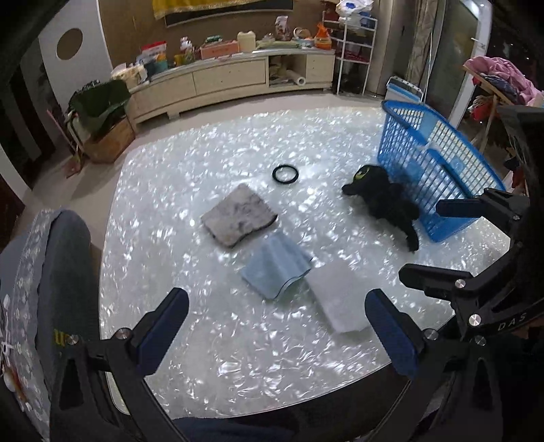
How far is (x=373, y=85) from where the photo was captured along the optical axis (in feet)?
4.89

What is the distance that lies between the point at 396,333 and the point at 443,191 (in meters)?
0.26

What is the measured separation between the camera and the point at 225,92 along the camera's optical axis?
4.286ft

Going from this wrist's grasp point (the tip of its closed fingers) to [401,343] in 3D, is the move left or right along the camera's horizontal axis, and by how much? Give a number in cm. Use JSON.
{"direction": "right", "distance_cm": 5.1}

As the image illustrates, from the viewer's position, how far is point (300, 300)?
0.25m

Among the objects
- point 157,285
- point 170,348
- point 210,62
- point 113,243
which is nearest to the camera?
point 170,348

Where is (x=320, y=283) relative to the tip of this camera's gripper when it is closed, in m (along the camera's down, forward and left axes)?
(0.030, 0.102, -0.054)

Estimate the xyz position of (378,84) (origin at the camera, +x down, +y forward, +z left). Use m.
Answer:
(-1.370, 1.461, -0.994)

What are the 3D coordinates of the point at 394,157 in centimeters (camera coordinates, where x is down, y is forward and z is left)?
(-12.7, 31.6, -21.7)

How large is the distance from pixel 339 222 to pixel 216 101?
4.976ft

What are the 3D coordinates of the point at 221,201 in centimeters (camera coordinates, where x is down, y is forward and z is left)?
(-4.0, 31.8, 8.3)

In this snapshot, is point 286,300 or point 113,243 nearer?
point 286,300

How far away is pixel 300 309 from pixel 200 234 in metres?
0.18

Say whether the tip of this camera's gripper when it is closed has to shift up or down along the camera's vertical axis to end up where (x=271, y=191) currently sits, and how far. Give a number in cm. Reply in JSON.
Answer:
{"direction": "up", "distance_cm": 9.3}

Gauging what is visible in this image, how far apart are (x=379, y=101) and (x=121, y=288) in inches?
85.86

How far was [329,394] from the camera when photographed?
188 millimetres

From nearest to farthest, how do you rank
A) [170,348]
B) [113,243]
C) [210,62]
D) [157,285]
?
[170,348]
[157,285]
[113,243]
[210,62]

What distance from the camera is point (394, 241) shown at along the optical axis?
0.29 metres

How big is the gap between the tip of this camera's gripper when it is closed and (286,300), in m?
0.13

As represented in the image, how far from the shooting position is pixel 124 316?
0.23 meters

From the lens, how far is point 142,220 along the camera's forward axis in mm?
313

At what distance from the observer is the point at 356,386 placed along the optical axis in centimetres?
19.5

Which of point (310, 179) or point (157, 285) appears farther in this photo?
point (310, 179)

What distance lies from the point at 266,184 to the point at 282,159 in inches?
2.79

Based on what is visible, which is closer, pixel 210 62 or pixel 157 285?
pixel 157 285

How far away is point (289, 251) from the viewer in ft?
0.89

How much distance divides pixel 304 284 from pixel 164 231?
0.757 feet
